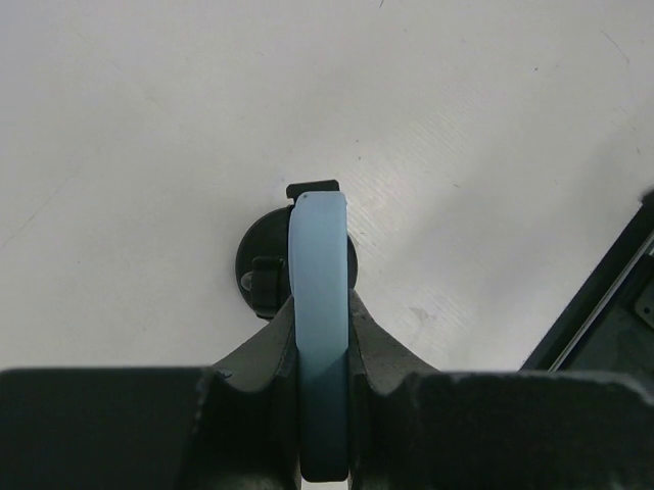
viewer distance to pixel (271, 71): 0.369 m
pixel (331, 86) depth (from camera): 0.374 m
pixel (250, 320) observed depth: 0.369 m
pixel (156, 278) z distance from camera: 0.362 m
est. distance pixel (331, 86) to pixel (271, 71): 0.057 m
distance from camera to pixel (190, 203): 0.364 m
